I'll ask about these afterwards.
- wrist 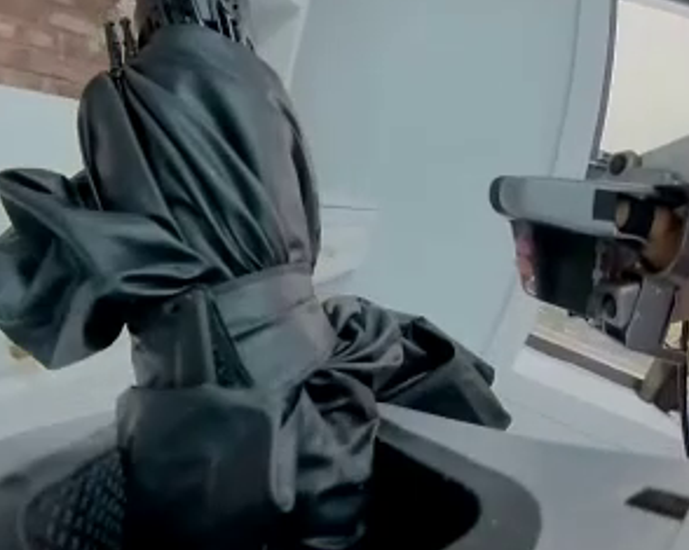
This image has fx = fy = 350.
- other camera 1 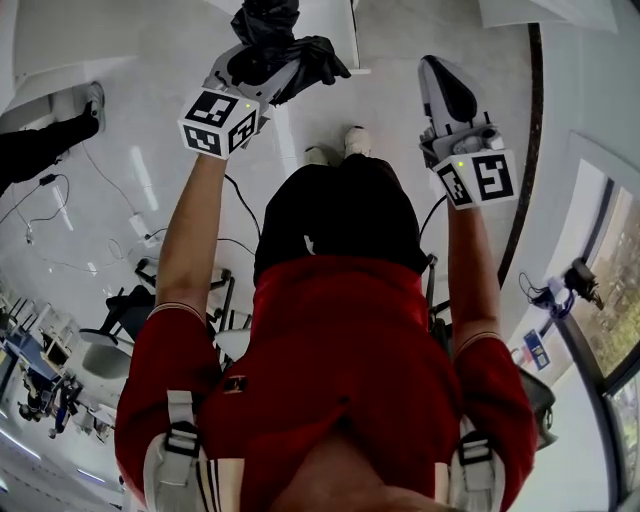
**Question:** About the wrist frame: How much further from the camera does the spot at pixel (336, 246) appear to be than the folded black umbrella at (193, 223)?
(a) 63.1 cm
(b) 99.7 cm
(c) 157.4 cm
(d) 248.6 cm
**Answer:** a

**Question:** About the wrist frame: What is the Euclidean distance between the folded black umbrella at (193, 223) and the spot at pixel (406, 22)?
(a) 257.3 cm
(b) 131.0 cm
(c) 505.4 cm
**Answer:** b

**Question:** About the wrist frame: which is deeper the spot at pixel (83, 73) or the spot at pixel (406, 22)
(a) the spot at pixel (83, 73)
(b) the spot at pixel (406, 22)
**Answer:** b

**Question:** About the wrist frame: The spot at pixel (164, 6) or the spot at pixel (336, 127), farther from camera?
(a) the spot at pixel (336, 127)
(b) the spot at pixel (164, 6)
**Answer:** a

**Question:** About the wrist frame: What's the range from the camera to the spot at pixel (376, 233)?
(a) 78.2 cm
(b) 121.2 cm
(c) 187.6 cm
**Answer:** b

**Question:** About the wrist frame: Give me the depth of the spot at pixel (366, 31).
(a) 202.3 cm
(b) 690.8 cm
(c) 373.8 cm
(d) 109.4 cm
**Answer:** d

